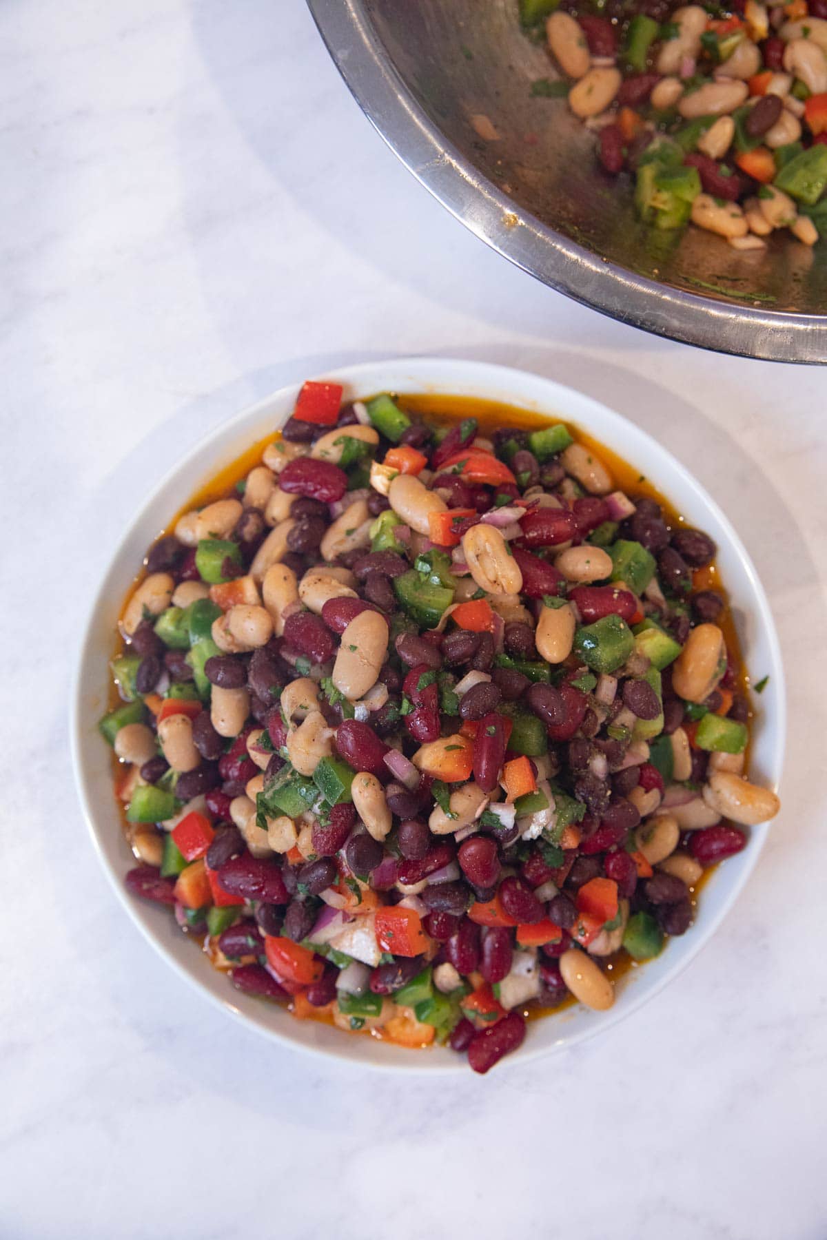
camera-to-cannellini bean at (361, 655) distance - 8.4 inches
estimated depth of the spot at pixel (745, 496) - 10.5 inches
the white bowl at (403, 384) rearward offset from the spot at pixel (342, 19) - 1.4 inches
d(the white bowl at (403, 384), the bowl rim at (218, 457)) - 1.8 inches
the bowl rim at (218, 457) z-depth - 9.9 inches
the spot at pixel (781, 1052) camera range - 10.5 inches
